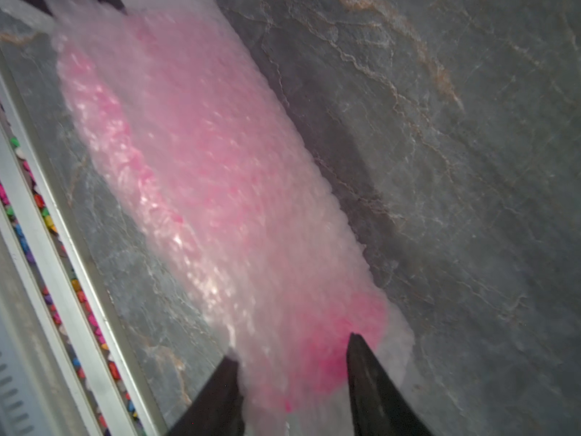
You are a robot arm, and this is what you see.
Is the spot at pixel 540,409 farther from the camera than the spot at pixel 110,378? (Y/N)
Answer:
N
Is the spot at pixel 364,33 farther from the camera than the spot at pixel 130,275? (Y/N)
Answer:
N
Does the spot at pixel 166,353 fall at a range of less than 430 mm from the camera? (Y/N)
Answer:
Y
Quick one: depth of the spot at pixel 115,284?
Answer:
Somewhere near 203 mm.
